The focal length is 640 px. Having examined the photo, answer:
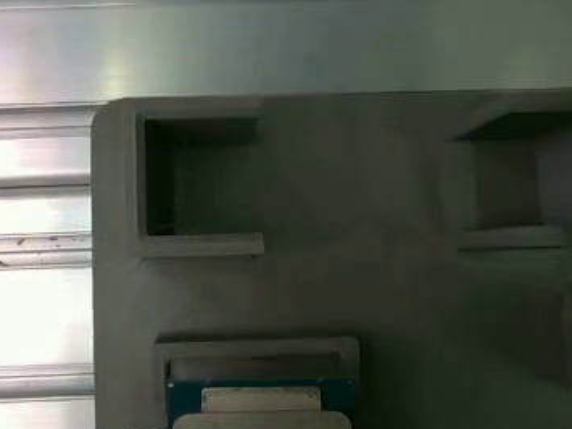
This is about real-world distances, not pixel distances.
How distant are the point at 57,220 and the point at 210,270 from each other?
1.96 inches

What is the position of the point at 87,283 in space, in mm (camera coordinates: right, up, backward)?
(-60, -21, -189)

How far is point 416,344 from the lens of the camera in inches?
7.66

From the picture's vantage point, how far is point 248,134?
0.178 meters

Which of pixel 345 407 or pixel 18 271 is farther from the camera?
pixel 18 271

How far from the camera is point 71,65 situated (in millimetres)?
191

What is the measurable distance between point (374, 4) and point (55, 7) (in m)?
0.100

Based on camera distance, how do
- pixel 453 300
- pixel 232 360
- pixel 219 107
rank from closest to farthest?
pixel 219 107 < pixel 232 360 < pixel 453 300

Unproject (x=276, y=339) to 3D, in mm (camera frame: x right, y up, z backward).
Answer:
(-3, -35, -179)

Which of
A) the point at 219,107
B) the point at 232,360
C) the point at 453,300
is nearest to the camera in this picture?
the point at 219,107

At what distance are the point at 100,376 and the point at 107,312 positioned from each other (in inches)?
0.75

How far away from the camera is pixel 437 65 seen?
0.205 m

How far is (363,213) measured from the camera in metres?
0.194

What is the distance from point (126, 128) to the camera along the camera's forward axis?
0.151 metres

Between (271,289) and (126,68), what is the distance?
0.081 meters

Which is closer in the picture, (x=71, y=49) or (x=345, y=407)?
(x=345, y=407)

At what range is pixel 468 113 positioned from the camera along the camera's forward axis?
0.200 metres

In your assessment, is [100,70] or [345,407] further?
[100,70]

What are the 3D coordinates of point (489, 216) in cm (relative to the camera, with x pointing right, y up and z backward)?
(6.1, -0.1, -19.9)

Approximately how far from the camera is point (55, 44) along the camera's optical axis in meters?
0.191

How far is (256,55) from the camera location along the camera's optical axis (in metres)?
0.198

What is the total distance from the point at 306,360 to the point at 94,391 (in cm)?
6.5

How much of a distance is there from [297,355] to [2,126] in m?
0.114
